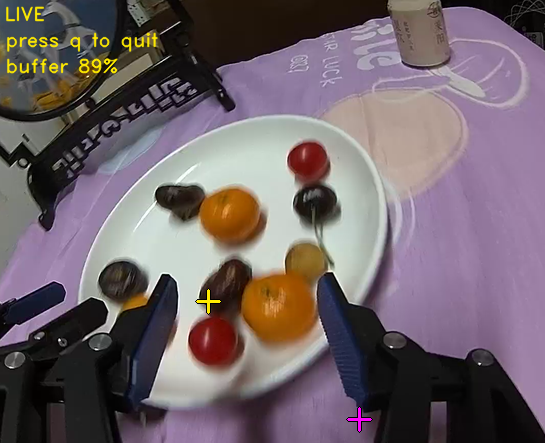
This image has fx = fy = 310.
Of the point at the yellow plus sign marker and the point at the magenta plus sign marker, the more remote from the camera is the point at the yellow plus sign marker.
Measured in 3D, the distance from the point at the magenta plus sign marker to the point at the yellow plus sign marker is 11.0 cm.
